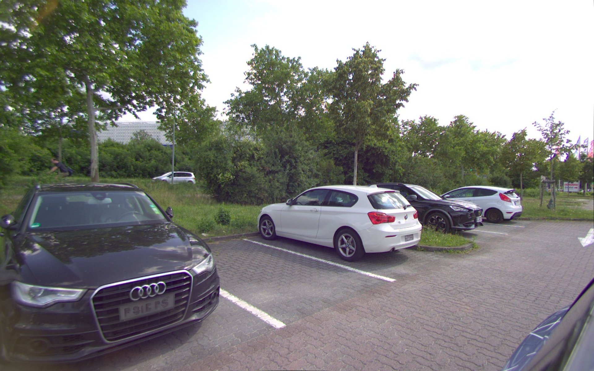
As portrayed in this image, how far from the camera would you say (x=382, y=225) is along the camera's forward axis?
5578mm

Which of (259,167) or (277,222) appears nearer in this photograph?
(277,222)

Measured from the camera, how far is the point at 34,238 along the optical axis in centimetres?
300

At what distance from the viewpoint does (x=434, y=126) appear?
45.8 meters

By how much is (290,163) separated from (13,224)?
14274 mm

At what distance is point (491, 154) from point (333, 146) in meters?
49.2

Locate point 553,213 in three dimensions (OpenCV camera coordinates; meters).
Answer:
(11.76, 1.36, 13.85)

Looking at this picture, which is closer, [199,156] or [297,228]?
[297,228]

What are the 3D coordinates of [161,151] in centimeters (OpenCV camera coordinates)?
(-2340, -517, 5470)

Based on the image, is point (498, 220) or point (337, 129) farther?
point (498, 220)

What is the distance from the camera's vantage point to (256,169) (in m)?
14.4

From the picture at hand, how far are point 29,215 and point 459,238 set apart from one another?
854 centimetres

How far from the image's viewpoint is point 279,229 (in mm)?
7644

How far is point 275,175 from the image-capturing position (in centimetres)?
1558

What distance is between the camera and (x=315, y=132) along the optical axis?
25.9 meters

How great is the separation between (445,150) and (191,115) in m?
37.1

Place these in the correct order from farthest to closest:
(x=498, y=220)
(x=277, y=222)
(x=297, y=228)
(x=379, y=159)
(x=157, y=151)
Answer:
(x=157, y=151) > (x=379, y=159) > (x=498, y=220) > (x=277, y=222) > (x=297, y=228)

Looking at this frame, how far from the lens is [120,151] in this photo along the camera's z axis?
46.5 m

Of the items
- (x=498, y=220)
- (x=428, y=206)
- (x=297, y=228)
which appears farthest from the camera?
(x=498, y=220)

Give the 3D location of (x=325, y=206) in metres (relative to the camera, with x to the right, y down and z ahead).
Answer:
(0.69, 0.51, 6.53)

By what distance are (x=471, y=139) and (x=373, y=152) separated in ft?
138

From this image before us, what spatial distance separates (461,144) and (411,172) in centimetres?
3475

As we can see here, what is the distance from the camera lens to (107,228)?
3353 mm
